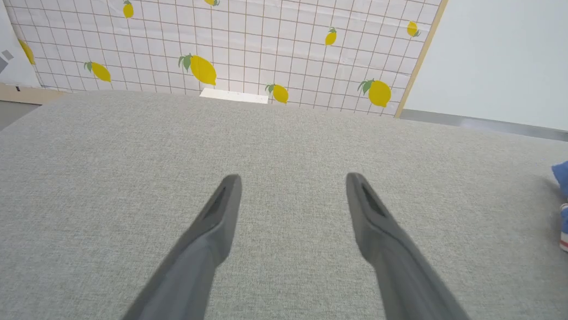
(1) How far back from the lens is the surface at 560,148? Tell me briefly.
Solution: The depth is 0.42 m.
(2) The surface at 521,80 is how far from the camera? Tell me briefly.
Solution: Estimated at 1.04 m.
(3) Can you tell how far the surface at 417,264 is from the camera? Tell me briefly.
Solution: 0.06 m or so.
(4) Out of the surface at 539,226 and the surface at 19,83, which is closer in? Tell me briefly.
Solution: The surface at 539,226, by the look of it.
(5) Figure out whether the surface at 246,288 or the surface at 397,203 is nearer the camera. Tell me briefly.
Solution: Pretty sure it's the surface at 246,288.
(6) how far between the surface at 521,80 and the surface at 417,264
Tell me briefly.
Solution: My estimate is 1.40 m.
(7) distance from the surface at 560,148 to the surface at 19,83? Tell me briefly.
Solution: My estimate is 1.48 m.
